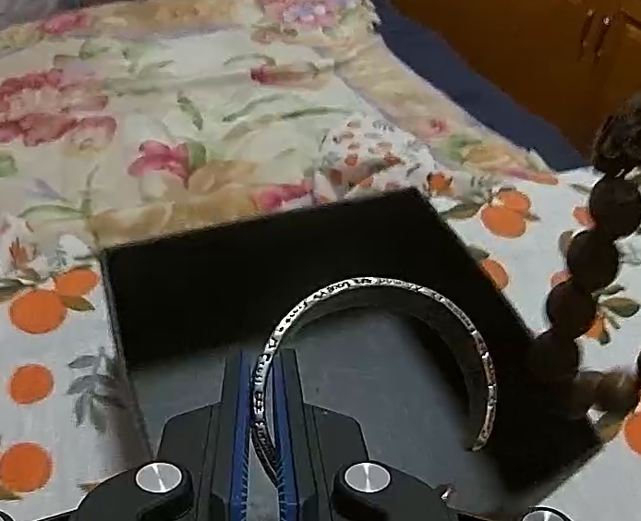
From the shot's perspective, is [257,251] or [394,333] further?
[394,333]

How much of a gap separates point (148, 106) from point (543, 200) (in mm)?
746

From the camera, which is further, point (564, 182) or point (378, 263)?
point (564, 182)

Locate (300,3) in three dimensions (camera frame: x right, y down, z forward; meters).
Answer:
(-0.038, -0.615, 1.265)

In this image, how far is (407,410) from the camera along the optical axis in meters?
0.207

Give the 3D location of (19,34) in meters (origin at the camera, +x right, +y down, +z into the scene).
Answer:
(-0.658, -0.497, 1.057)

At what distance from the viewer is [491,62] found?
1664mm

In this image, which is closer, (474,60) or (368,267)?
(368,267)

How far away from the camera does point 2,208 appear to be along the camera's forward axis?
67.5 centimetres

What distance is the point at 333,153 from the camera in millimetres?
697

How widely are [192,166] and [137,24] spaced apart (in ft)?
1.809

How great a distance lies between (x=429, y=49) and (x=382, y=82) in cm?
22.5

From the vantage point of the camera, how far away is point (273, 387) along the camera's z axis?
10.9 centimetres

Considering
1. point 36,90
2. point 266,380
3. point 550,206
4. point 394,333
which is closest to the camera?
point 266,380

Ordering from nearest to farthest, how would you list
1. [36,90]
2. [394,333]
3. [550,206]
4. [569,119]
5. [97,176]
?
[394,333] < [550,206] < [97,176] < [36,90] < [569,119]

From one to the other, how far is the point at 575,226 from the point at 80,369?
0.278m

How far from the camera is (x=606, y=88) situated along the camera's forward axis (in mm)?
1304

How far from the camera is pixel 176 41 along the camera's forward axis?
3.591 ft

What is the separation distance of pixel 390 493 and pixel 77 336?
0.606ft

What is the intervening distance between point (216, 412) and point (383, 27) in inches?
50.28

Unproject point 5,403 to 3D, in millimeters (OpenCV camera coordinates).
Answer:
(-125, 60, 198)

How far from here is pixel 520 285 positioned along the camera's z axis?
0.278 meters

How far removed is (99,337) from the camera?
22.7 centimetres
